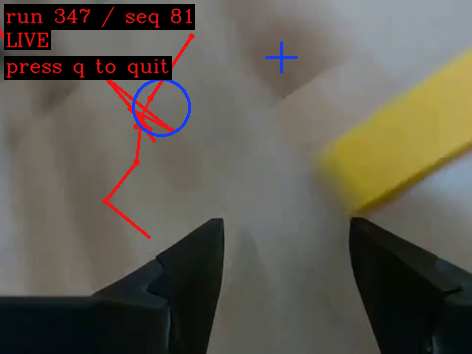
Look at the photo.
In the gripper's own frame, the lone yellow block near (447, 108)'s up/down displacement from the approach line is 4.0 cm up.
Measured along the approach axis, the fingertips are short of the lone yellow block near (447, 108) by 1.5 cm.
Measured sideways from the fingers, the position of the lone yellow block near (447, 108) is 5.6 cm to the right.
